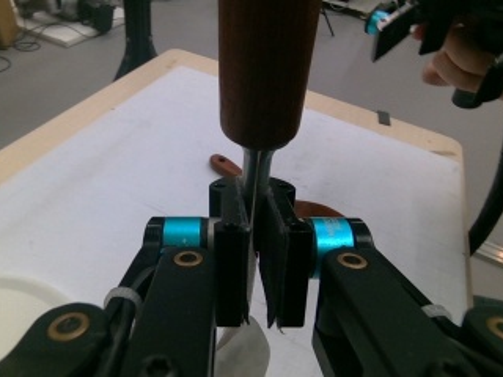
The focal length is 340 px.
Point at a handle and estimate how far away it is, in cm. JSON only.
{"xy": [268, 27], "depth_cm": 7.1}
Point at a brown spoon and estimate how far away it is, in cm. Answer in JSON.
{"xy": [307, 208], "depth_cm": 39.6}
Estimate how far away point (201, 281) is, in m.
0.062
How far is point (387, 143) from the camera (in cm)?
53.8
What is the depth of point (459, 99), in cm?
30.2
